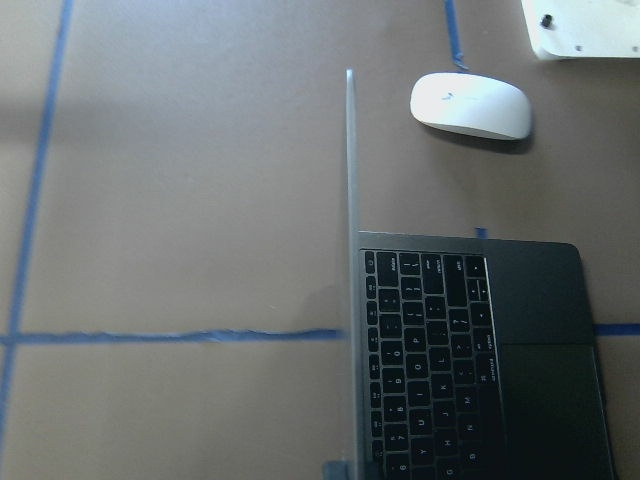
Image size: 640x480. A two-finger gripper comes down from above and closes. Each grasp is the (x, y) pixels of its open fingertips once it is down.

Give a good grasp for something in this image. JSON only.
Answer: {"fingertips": [[461, 72], [465, 150]]}

